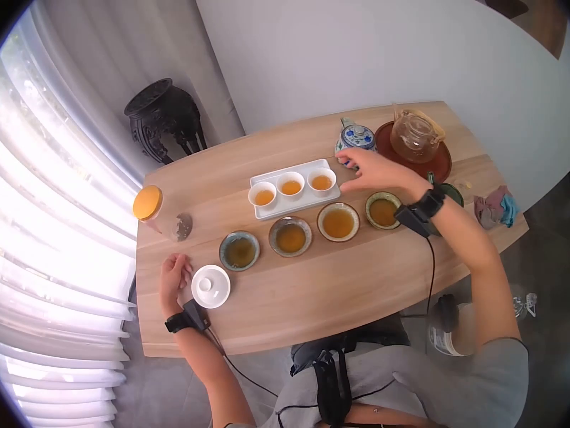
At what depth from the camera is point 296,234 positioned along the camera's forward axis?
465 mm

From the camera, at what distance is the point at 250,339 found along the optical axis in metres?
0.40

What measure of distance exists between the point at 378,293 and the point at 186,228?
1.558 ft

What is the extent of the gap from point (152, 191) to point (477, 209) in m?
0.80

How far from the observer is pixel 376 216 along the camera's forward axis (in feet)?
1.44

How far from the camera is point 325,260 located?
435 millimetres

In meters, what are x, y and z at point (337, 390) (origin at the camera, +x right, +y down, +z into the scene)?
(0.060, 0.210, 0.193)

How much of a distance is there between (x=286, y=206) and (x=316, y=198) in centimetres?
7.1

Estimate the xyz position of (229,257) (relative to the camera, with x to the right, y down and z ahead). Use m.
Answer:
(-0.123, 0.096, 0.467)

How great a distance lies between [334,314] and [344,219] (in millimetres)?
197

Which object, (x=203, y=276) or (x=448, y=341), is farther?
(x=448, y=341)

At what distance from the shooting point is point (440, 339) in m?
0.73

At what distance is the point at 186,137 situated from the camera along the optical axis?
961mm

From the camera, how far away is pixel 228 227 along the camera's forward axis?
1.770ft

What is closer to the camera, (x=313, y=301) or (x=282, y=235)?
(x=313, y=301)

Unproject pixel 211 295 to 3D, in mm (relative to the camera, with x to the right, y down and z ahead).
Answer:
(-152, 166, 411)

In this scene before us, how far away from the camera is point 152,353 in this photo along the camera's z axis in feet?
1.34

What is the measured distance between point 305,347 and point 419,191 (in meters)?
0.47

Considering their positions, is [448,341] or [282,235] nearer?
[282,235]

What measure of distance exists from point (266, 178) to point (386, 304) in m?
0.40

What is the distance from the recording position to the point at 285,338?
395mm
